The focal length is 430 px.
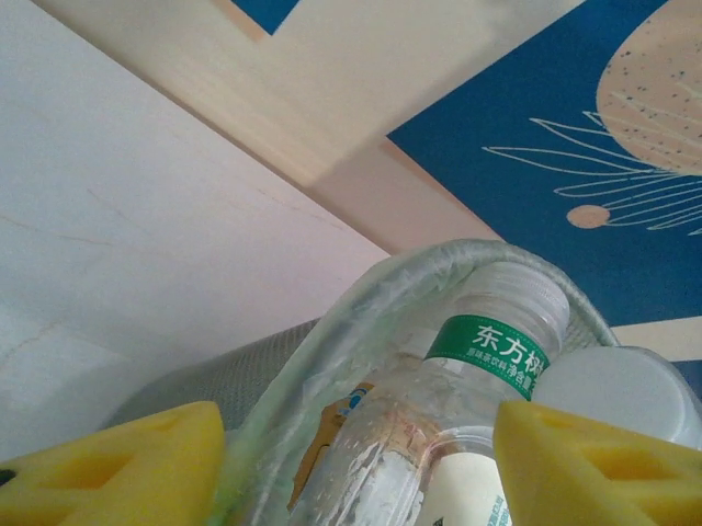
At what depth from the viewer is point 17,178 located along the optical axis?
309mm

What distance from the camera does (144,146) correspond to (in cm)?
37.4

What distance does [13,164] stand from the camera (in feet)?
1.02

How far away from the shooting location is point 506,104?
0.33 m

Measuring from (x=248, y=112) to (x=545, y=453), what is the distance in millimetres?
395

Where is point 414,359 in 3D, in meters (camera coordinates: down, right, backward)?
(0.032, 0.020, -0.140)

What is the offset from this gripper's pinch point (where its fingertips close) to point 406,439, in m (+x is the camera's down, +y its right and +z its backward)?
(0.014, 0.013, -0.024)

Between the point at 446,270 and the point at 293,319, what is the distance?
0.30 m

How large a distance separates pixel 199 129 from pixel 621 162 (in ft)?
1.23

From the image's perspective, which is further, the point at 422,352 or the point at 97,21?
the point at 97,21

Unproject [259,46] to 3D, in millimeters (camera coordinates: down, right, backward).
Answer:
(-170, -73, -338)

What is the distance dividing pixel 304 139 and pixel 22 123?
8.78 inches

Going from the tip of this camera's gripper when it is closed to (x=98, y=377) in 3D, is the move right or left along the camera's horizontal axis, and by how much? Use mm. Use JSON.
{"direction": "left", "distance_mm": 185}

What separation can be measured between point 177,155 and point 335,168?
15.0 cm

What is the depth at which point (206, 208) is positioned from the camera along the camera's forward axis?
397mm

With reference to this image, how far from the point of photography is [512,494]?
84 millimetres

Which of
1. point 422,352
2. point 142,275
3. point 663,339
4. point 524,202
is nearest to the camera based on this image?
point 422,352

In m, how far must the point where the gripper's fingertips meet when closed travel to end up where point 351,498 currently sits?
0.03

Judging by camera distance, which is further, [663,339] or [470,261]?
[663,339]

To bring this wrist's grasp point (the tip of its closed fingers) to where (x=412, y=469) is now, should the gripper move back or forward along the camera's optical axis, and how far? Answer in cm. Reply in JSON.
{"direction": "forward", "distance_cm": 2.0}

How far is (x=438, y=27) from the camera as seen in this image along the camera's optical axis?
11.47 inches

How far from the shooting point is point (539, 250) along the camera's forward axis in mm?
469

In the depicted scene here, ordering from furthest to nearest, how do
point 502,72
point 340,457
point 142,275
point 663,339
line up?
point 663,339
point 142,275
point 502,72
point 340,457

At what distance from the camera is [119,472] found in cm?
6.5

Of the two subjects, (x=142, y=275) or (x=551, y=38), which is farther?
(x=142, y=275)

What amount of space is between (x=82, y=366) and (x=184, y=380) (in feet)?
0.24

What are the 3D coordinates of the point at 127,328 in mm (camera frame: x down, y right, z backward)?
(51, -172, -330)
